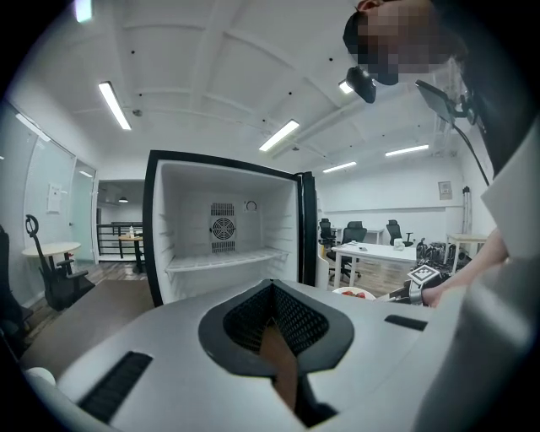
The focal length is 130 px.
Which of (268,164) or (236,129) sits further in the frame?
(268,164)

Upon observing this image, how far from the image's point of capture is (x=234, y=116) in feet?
8.79

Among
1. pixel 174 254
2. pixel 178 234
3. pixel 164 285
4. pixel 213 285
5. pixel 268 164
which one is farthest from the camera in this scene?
pixel 268 164

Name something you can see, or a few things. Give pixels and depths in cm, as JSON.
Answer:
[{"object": "bare fridge shelf", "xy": [226, 261], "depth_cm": 34.0}]

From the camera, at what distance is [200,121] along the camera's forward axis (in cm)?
267.1

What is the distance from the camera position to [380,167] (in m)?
3.57

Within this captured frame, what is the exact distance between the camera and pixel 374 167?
146.79 inches

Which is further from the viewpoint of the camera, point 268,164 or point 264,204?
point 268,164

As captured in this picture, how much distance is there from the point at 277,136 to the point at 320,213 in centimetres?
424.7

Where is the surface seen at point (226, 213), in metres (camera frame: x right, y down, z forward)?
(-0.172, -0.020, 0.492)

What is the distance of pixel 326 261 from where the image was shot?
40.7cm

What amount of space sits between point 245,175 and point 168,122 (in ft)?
13.65

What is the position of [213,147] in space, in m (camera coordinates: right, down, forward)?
(-1.643, -2.107, 3.281)

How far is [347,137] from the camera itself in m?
3.06

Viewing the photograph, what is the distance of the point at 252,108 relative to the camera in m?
2.46

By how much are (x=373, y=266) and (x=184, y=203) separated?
3.74 meters

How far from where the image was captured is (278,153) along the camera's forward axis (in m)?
4.20

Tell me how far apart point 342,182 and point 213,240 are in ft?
18.46
